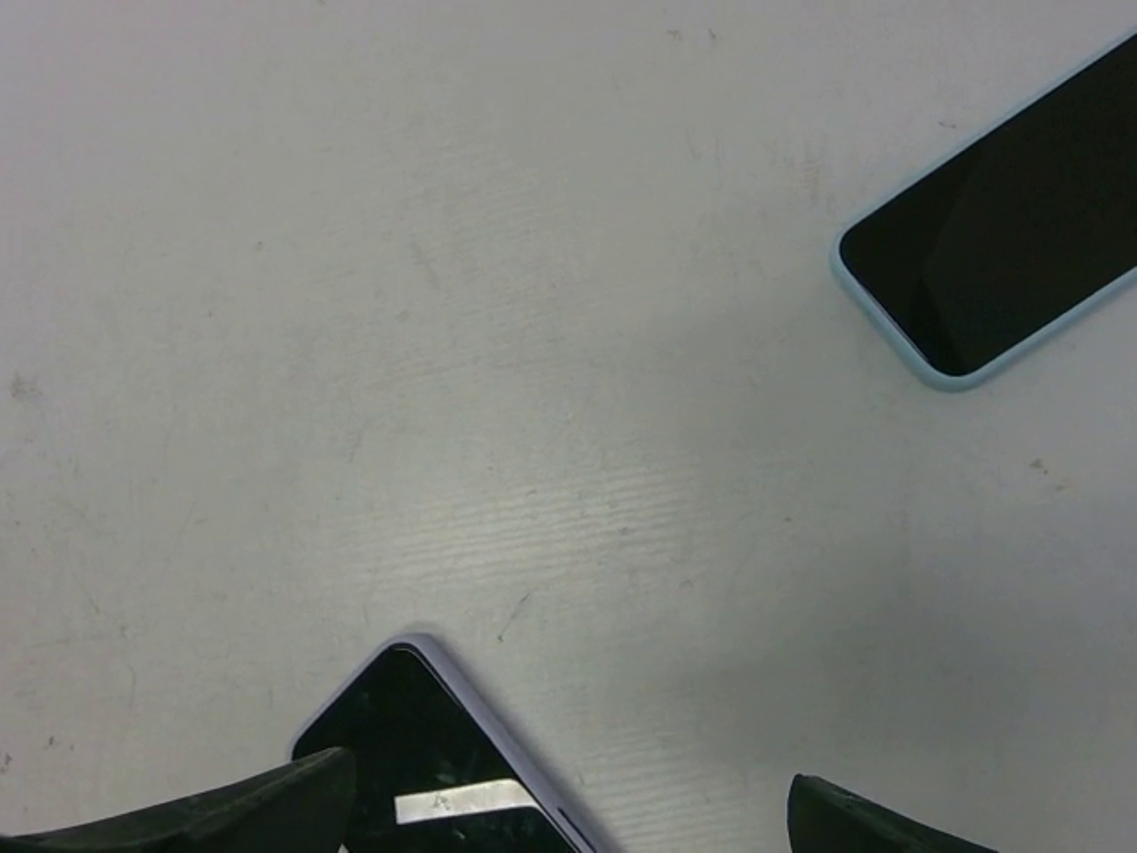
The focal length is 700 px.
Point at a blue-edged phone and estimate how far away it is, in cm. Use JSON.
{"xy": [1008, 240], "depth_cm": 22.7}
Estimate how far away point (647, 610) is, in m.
0.263
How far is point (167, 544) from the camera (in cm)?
30.3
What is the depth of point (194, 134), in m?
0.285
